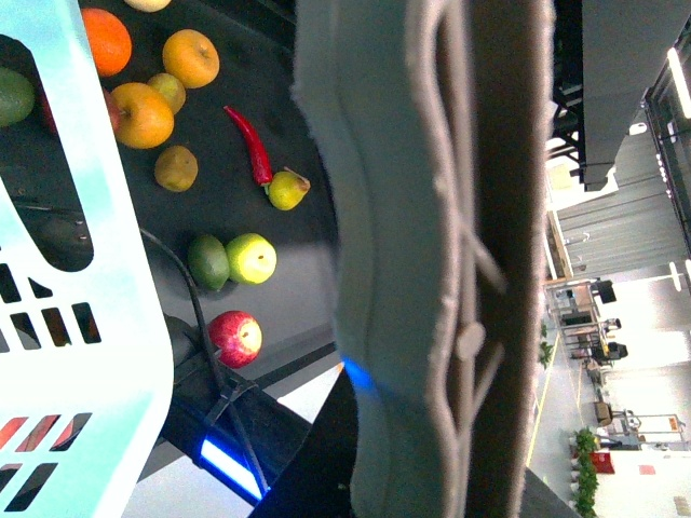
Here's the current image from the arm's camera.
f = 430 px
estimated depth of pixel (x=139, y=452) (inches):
8.2
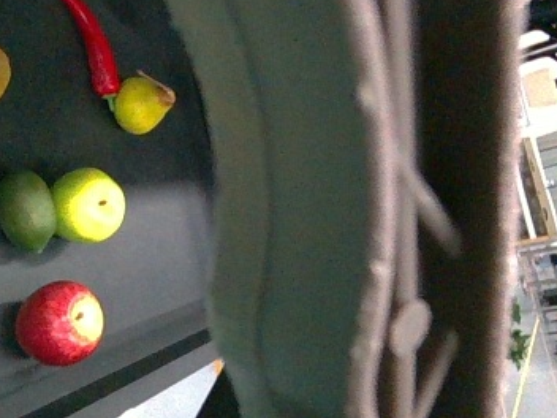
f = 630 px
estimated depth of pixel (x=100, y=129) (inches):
30.0
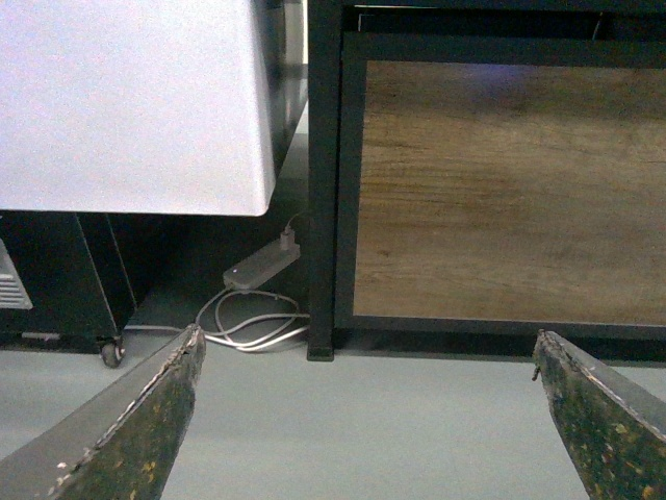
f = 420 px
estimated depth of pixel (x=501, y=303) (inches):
27.2
